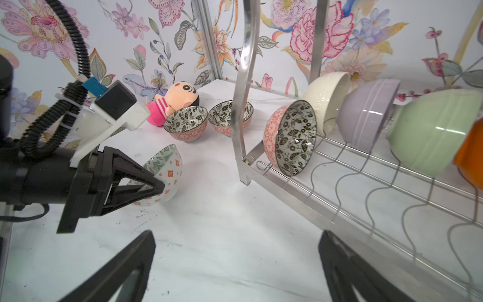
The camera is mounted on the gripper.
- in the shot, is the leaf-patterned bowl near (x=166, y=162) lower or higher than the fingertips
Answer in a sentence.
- In the shot, the leaf-patterned bowl near (x=166, y=162) appears higher than the fingertips.
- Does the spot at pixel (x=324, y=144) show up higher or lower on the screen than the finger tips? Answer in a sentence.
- The spot at pixel (x=324, y=144) is higher in the frame.
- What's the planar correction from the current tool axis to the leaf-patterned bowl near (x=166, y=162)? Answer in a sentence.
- Go 10.4 cm left and 5.7 cm down.
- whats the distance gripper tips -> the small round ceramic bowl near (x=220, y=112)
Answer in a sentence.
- The gap is 40.1 cm.
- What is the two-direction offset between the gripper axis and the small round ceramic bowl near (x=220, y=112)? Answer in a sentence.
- Move 3.6 cm left and 5.3 cm down.
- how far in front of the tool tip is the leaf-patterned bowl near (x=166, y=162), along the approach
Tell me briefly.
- 16.2 cm forward.
